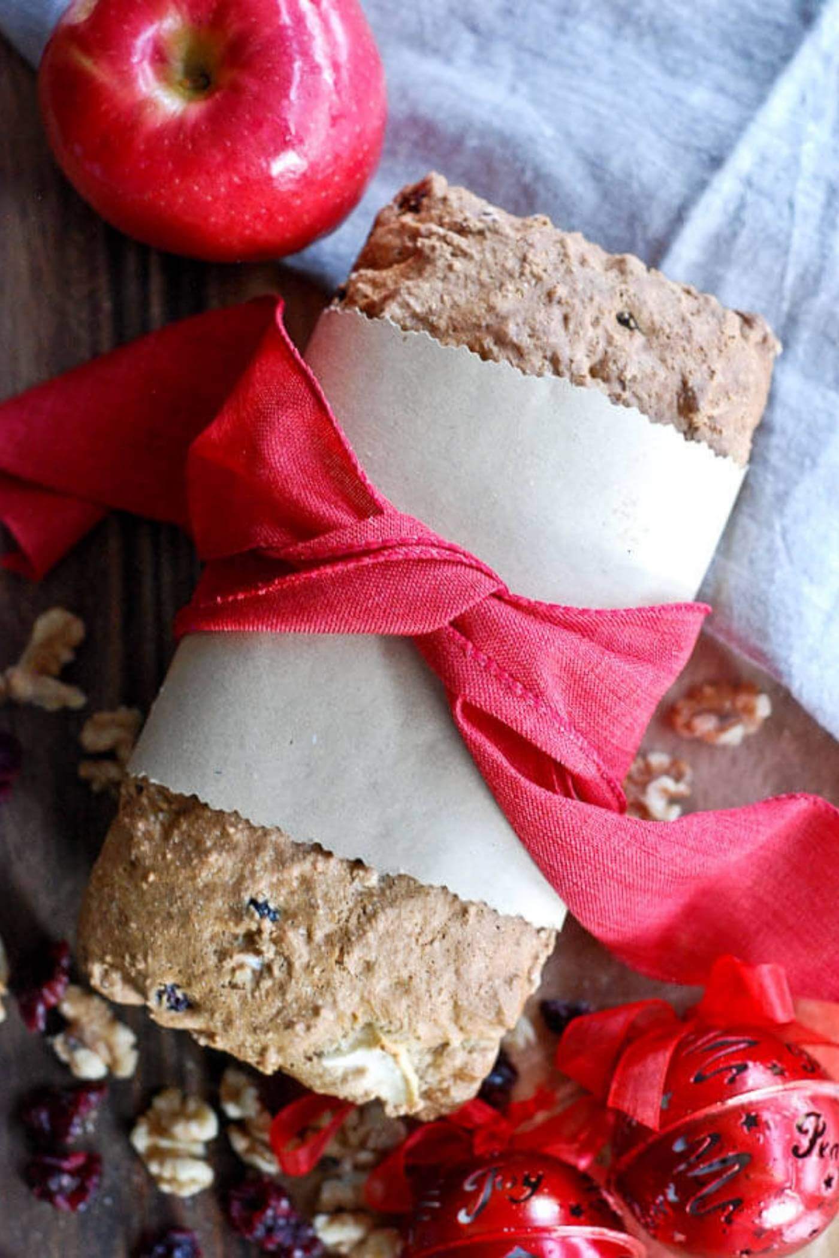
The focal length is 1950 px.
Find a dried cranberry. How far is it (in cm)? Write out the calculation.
Pixel: (60, 1112)
Endpoints: (26, 1127), (106, 1091)
Apparent span = sqrt((106 - 26)**2 + (1127 - 1091)**2) = 88 px
True span ~ 2.1 cm
Distance from the camera = focal length * true span / apparent span = 1950 * 2.1 / 88 = 46.5 cm
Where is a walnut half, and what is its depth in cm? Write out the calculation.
Pixel: (249, 1124)
Endpoints: (229, 1066), (265, 1174)
Apparent span = sqrt((265 - 229)**2 + (1174 - 1066)**2) = 114 px
True span ~ 2.7 cm
Distance from the camera = focal length * true span / apparent span = 1950 * 2.7 / 114 = 46.2 cm
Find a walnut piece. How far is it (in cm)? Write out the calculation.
Pixel: (176, 1141)
Endpoints: (171, 1088), (181, 1195)
Apparent span = sqrt((181 - 171)**2 + (1195 - 1088)**2) = 107 px
True span ~ 2.6 cm
Distance from the camera = focal length * true span / apparent span = 1950 * 2.6 / 107 = 47.4 cm
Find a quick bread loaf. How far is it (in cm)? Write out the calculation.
Pixel: (336, 915)
Endpoints: (260, 1066), (592, 250)
Apparent span = sqrt((592 - 260)**2 + (1066 - 250)**2) = 881 px
True span ~ 18.6 cm
Distance from the camera = focal length * true span / apparent span = 1950 * 18.6 / 881 = 41.2 cm
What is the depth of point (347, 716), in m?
0.409
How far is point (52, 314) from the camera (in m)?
0.470
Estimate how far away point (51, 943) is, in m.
0.469
